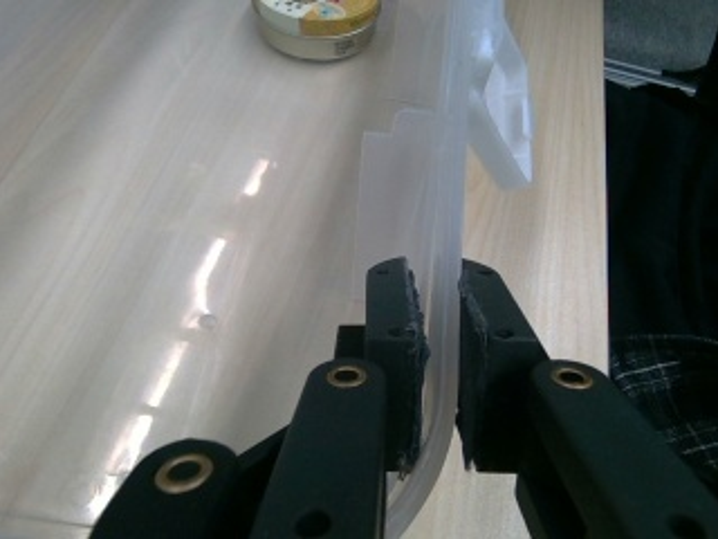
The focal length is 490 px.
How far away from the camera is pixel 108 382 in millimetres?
181

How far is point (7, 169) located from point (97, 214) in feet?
0.164

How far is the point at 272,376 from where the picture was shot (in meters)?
0.185

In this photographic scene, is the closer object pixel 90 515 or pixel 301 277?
pixel 90 515

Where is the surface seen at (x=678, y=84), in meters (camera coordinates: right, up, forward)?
(0.838, 0.486, 1.222)

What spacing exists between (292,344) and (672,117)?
34.4cm

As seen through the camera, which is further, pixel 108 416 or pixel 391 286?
pixel 108 416

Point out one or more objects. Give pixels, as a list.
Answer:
- clear box (416, 225)

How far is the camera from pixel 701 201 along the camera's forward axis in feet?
1.001

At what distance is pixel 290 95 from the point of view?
0.853ft

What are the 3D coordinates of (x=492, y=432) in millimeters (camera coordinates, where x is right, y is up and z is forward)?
(22, -26, 77)

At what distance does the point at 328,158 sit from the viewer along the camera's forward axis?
24.0 centimetres

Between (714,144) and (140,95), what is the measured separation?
0.375 metres

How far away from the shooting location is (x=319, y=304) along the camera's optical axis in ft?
0.657

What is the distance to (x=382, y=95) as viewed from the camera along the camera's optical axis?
26.5 centimetres

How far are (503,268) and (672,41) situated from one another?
1.548 meters

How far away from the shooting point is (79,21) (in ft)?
0.915

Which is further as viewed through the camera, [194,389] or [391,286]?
[194,389]
